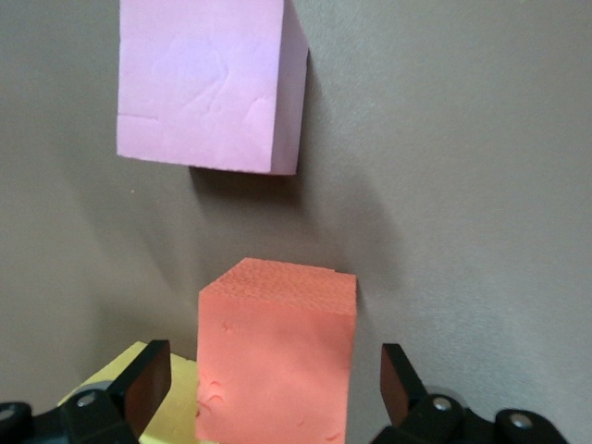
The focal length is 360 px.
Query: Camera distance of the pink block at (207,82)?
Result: I'd say 4.9 inches.
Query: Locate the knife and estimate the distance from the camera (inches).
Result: This image doesn't seem to have a knife in it.
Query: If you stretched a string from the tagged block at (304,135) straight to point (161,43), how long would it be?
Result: I can't find the tagged block in this picture.
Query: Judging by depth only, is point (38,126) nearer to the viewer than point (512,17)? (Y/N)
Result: N.
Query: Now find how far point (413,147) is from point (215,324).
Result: About 4.7 inches.
